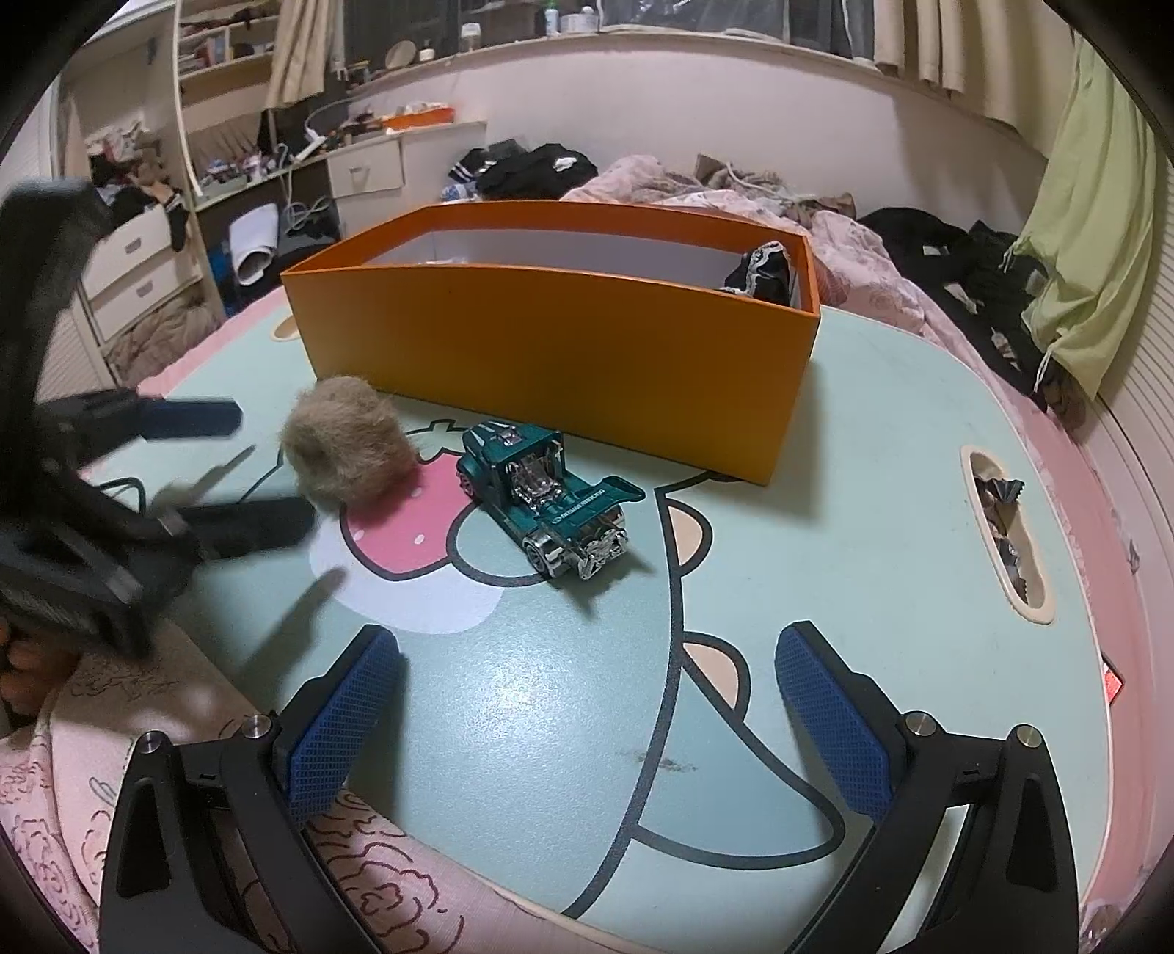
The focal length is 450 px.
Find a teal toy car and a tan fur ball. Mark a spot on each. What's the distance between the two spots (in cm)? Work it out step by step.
Teal toy car: pixel (548, 492), depth ≈ 13.4 cm
Tan fur ball: pixel (348, 441), depth ≈ 14.4 cm
Gap across the image ≈ 7.5 cm
Depth gap = 14.4 − 13.4 = 1.0 cm
Straight-line distance = √(gap across the image² + depth gap²) = √(7.5² + 1.0²) = 7.6 cm
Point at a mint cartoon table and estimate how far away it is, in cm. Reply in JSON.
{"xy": [879, 453], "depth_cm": 17.2}
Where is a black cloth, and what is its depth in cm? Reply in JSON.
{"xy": [764, 271], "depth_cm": 18.3}
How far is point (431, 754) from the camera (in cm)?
9.6
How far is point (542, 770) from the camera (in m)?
0.095
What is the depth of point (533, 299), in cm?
14.2
